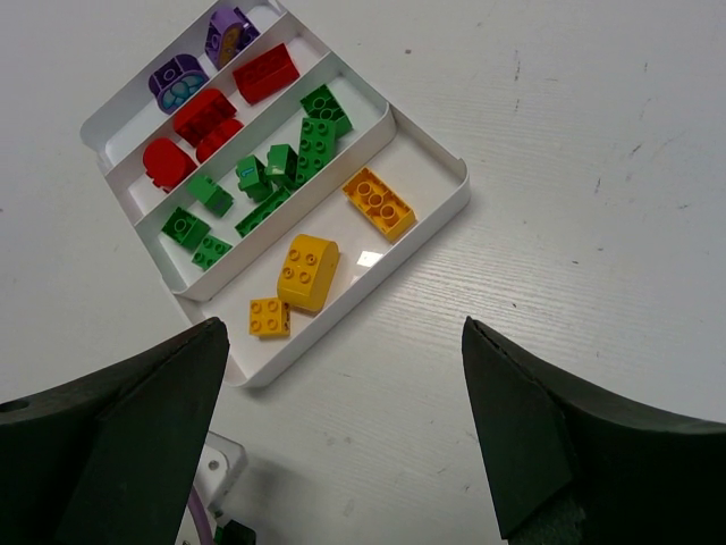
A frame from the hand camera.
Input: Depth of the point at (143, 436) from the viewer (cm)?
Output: 9.2 cm.
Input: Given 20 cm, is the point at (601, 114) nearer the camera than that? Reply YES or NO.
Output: NO.
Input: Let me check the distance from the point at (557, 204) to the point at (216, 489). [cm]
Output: 33.3 cm.
